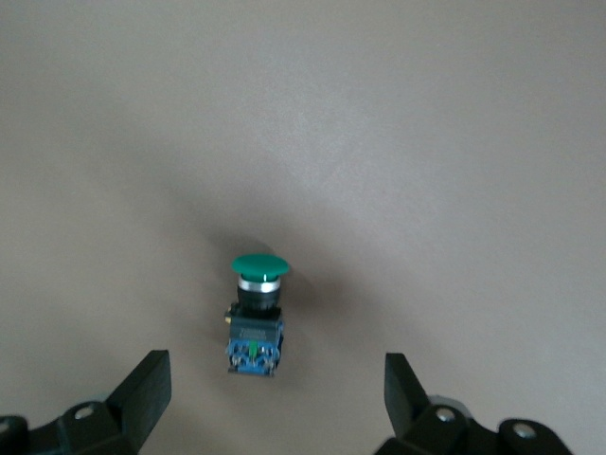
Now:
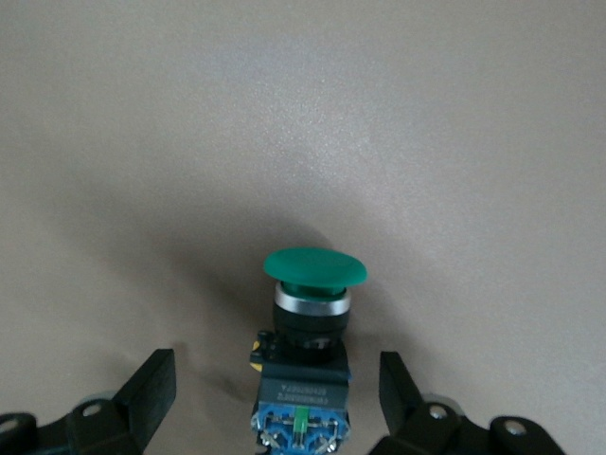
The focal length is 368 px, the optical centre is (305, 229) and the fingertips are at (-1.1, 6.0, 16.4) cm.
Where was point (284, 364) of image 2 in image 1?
[243, 318]
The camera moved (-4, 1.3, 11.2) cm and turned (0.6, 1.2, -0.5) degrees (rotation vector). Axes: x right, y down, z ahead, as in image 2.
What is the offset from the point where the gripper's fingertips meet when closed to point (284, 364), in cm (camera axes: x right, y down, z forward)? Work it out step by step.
Match in image 1: (243, 318)
Lens distortion: small
Without the rotation = (243, 318) rotated by (-0.6, -1.2, 0.5) degrees = (234, 322)
Disparity in x = 234 - 284 = -50 px
Pixels from centre = 234 - 305 = -71 px
Depth = (focal length * move right - pixels from centre * move ahead) / disparity = (368 * (-4) - (-71) * 11.2) / (-50) = (-1472 - (-795.2)) / (-50) = -676.8 / (-50) = 13.5 cm
Right of the camera = (x - centre x) * depth / focal length = (284 - 305) * 13.5 / 368 = -0.8 cm
Down from the camera = (y - centre y) * depth / focal length = (364 - 229) * 13.5 / 368 = 5.0 cm
From the fingertips = (right, down, depth) - fingertips = (-0.8, 5.0, 13.5) - (-1.1, 6.0, 16.4) = (0.3, -1.0, -2.9) cm
Between the fingers? maybe
